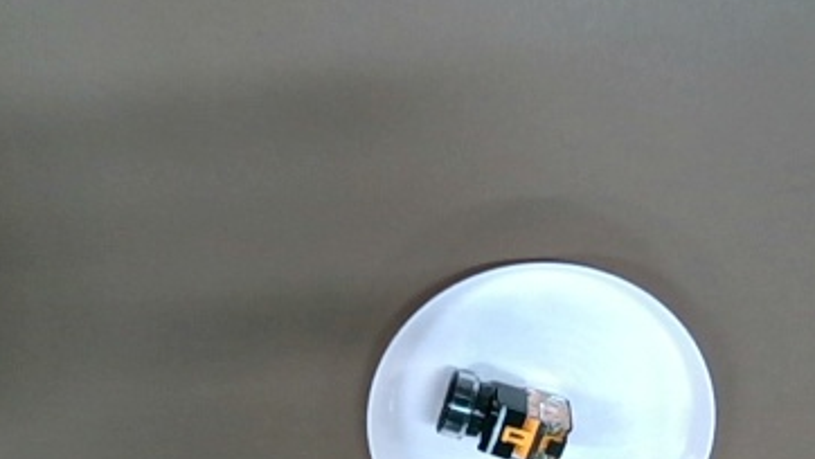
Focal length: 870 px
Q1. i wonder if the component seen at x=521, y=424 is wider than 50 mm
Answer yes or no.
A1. No

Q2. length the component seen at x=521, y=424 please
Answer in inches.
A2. ~2.5 in

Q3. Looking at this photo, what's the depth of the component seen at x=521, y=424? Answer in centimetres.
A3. ~44.1 cm

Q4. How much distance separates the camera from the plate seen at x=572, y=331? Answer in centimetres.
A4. ~45.8 cm

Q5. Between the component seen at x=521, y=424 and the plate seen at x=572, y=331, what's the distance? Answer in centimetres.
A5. ~5.7 cm

